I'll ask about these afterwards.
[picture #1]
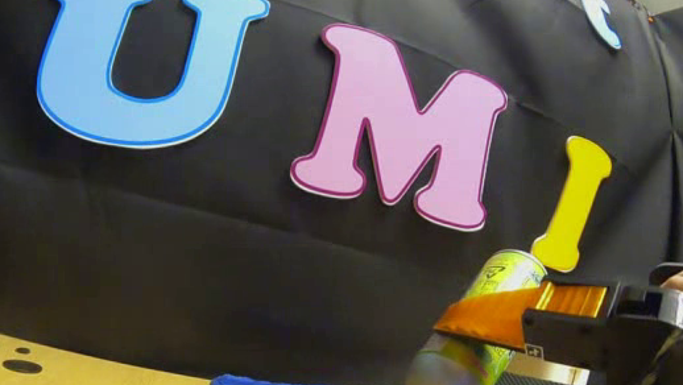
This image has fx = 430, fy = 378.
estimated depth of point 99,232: 53.9 centimetres.
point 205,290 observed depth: 59.6 centimetres.
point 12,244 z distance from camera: 48.4 centimetres.
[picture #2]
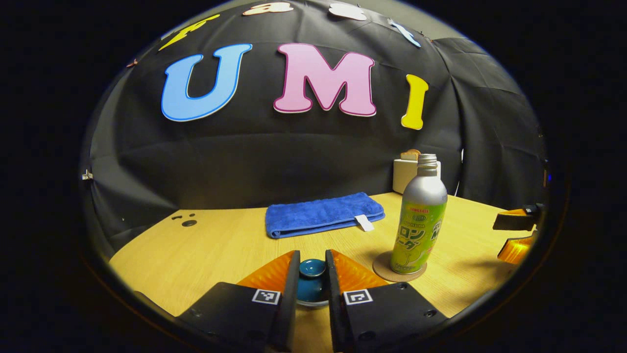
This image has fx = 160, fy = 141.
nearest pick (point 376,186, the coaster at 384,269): The coaster at 384,269.
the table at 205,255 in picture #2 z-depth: 22.0 centimetres.
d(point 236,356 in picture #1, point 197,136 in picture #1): 39.0 centimetres.
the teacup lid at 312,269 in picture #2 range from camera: 11.1 centimetres.
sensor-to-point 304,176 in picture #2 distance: 54.5 centimetres.
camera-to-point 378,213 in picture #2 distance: 39.4 centimetres.
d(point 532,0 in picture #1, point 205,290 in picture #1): 115.1 centimetres.
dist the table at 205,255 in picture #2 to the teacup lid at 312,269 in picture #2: 25.5 centimetres.
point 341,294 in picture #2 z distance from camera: 6.2 centimetres.
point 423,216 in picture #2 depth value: 14.6 centimetres.
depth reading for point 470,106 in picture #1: 80.5 centimetres.
